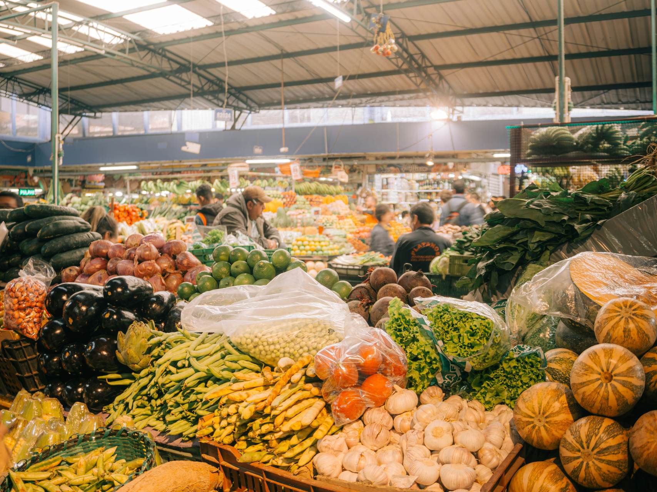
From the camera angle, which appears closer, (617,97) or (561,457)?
(561,457)

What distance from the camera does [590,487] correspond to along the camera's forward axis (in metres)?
1.45

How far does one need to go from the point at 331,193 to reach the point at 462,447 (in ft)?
40.2

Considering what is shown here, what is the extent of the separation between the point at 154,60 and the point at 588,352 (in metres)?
15.4

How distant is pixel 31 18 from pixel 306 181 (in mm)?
7924

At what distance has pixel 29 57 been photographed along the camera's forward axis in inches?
565

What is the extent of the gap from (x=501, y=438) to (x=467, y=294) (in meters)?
2.39

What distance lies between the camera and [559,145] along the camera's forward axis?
12.8ft

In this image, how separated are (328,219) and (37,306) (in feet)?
24.0

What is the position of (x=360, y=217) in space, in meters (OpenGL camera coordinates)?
(0.81, 0.71, -11.74)

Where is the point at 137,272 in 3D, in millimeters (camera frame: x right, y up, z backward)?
(-1577, -221, -3918)

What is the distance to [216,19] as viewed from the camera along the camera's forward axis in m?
10.7

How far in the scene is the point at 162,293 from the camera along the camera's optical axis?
3236mm

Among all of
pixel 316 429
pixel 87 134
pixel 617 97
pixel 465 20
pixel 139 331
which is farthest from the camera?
pixel 87 134

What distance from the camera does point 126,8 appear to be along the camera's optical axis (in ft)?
34.7

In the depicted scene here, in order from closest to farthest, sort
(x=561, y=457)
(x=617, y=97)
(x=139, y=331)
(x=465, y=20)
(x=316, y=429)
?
1. (x=561, y=457)
2. (x=316, y=429)
3. (x=139, y=331)
4. (x=465, y=20)
5. (x=617, y=97)

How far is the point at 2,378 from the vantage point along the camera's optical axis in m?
3.45

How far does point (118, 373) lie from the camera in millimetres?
2933

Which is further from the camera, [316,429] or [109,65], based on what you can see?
[109,65]

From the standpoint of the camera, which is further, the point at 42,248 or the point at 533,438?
the point at 42,248

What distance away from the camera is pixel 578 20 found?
29.9 ft

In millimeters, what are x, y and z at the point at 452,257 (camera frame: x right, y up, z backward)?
(1059, -100, -3943)

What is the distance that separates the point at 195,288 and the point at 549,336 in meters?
2.48
